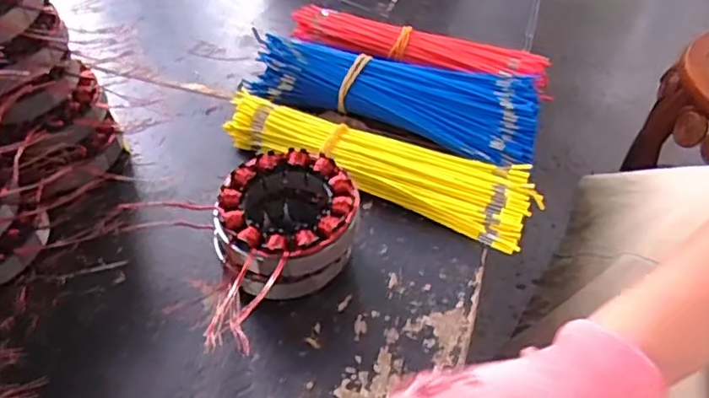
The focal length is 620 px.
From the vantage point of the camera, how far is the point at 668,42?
173.2 cm

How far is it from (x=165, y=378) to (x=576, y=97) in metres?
1.32

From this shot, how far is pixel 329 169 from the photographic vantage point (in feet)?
1.32

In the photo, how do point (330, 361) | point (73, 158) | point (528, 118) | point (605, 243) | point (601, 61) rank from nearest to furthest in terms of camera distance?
point (330, 361) < point (73, 158) < point (528, 118) < point (605, 243) < point (601, 61)

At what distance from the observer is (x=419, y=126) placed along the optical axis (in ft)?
1.65

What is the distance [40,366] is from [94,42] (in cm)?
35.4

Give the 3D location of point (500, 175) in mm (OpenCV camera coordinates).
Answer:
(109, -17, 463)

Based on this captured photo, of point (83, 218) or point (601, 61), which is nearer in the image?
point (83, 218)

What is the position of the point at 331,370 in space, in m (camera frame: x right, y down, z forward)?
(-0.014, 0.102, 0.370)

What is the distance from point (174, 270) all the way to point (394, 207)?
0.16m

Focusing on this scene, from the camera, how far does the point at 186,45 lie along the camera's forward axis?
0.60m

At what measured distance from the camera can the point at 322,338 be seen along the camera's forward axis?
38.6 centimetres

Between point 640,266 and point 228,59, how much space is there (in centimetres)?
40.2

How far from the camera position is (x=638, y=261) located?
48.8cm

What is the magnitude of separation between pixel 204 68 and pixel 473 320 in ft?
1.13

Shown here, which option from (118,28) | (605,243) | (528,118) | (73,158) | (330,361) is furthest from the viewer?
(118,28)

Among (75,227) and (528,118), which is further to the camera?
(528,118)

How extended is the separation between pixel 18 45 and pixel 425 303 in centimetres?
29.8

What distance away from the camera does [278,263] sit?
1.170 feet

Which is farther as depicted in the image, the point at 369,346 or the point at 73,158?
the point at 73,158

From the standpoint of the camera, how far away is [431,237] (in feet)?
1.45

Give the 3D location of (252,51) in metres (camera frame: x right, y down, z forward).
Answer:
(-0.095, -0.139, 0.585)

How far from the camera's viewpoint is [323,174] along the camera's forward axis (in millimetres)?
401
